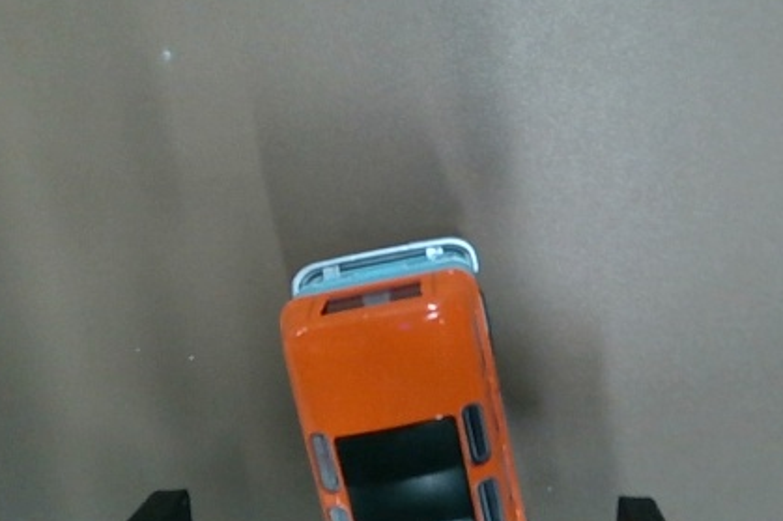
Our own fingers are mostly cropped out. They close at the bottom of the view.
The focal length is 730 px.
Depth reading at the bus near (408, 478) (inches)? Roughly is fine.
around 6 inches
